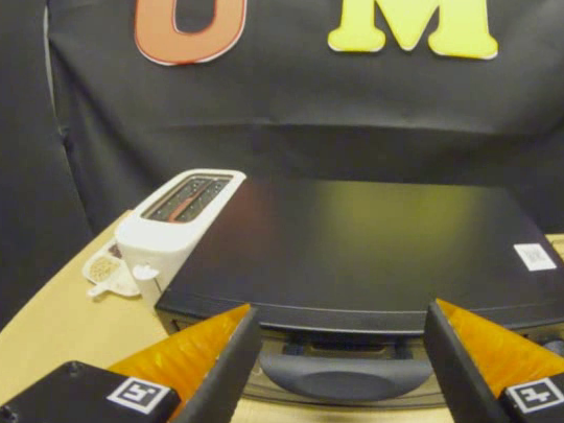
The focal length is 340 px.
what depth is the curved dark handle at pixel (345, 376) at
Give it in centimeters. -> 15.9 cm
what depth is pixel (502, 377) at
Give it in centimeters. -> 7.3 cm
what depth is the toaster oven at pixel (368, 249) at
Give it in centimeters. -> 25.0 cm
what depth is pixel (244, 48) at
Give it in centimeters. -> 57.9 cm
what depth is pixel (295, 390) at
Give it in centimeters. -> 16.4 cm
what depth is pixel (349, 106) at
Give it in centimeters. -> 58.7 cm
